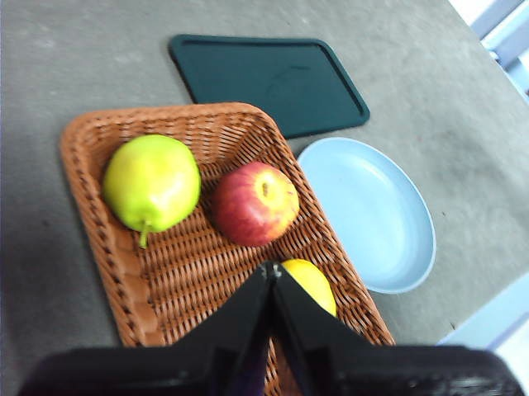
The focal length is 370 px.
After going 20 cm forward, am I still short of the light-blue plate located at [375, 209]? Yes.
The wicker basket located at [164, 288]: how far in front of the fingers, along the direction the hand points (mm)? 147 mm.
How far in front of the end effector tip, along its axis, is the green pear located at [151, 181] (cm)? 14.3 cm.
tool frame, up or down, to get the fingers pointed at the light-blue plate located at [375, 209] Down.
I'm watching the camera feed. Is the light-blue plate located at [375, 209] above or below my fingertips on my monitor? Above.
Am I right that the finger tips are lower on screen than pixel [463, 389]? No.
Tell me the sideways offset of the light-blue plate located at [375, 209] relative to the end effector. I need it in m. Right by 0.134 m.
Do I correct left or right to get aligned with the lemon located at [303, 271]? Right.
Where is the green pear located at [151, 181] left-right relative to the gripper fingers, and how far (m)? Left by 0.086 m.
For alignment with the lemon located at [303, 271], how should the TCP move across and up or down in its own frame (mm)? Right by 26 mm and down by 88 mm.
